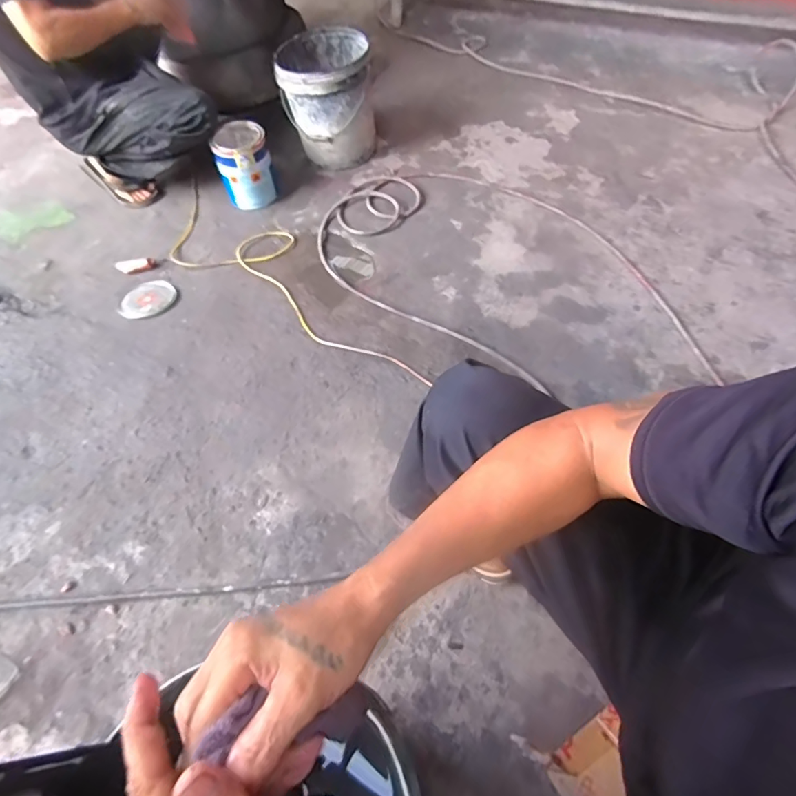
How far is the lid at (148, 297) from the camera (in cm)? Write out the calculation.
Edges: (118, 313), (175, 288)
Real size ≈ 17.6 cm
Apparent size = √((175 - 118)² + (313 - 288)²) = 62 px
Focal length ≈ 460 px
Depth = focal length · real size / apparent size = 460 · 17.6 / 62 = 130.6 cm
